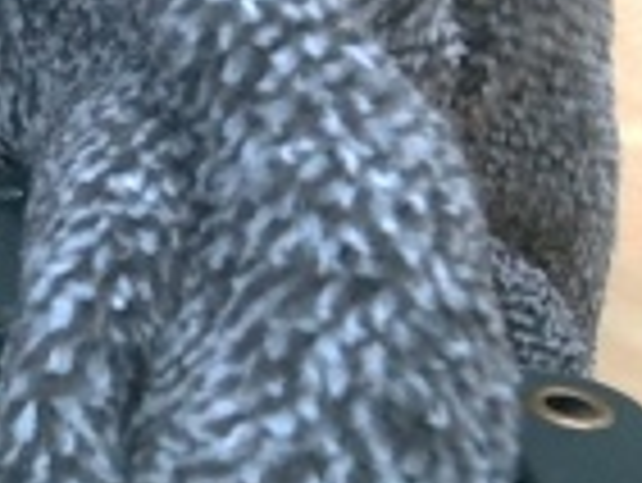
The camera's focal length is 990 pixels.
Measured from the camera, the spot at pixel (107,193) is 0.073 m away.
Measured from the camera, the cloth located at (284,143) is 0.071 m away.
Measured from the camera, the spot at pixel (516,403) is 0.081 m away.
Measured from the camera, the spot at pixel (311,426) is 0.066 m away.
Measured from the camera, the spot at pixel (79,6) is 0.079 m away.
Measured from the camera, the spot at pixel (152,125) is 0.075 m away.
